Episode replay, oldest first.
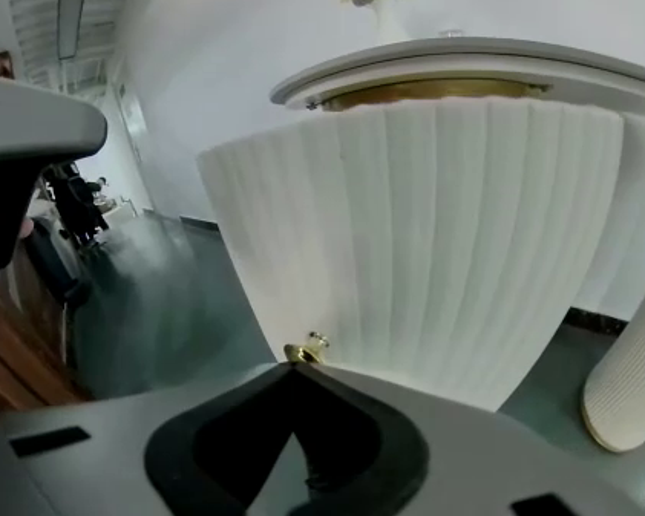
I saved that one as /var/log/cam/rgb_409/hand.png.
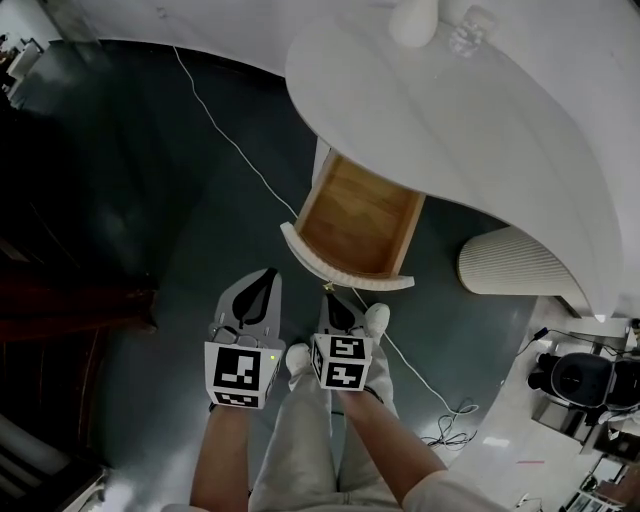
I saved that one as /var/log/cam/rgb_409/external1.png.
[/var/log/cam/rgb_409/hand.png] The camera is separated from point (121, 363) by 78.7 cm.
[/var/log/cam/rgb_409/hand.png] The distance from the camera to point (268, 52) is 80.1 cm.
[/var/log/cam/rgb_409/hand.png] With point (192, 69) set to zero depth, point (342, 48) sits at -44.8 cm.
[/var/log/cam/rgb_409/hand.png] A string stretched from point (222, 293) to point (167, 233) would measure 159.2 cm.
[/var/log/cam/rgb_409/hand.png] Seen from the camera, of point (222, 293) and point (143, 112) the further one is point (143, 112).
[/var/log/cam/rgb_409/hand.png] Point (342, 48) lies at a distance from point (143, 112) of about 244.2 cm.
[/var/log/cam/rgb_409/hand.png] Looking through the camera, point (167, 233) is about 216.7 cm away.
